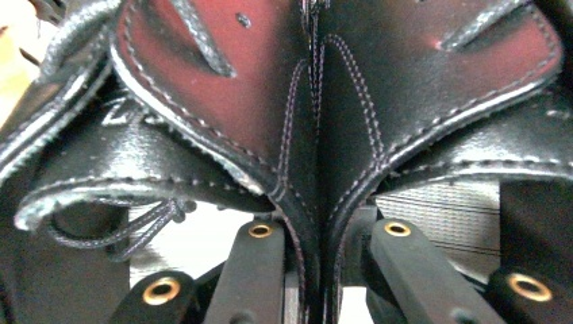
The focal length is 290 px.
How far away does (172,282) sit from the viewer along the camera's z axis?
6.0cm

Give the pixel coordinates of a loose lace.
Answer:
(135,226)
